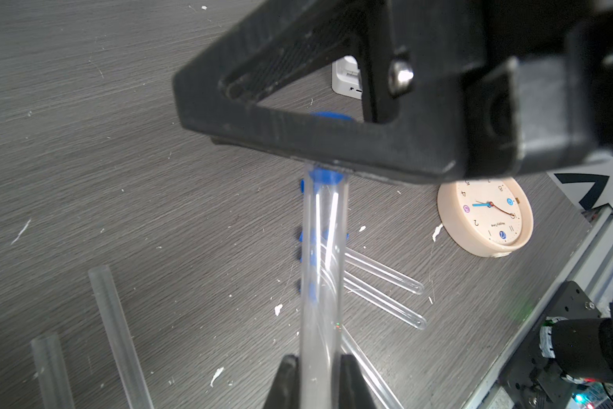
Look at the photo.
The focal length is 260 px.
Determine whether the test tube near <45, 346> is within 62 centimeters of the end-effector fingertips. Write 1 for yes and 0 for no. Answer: 1
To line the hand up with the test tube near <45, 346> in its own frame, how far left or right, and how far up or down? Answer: 21.7 centimeters to the left; 9.1 centimeters down
